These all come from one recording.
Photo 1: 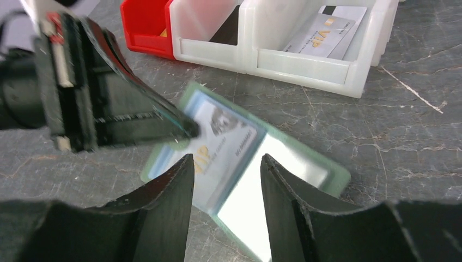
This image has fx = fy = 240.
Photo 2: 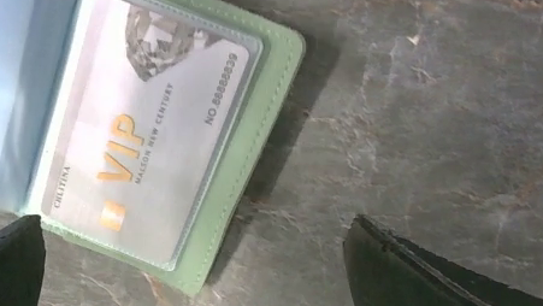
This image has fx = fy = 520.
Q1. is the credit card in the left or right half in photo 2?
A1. left

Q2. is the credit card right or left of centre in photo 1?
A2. right

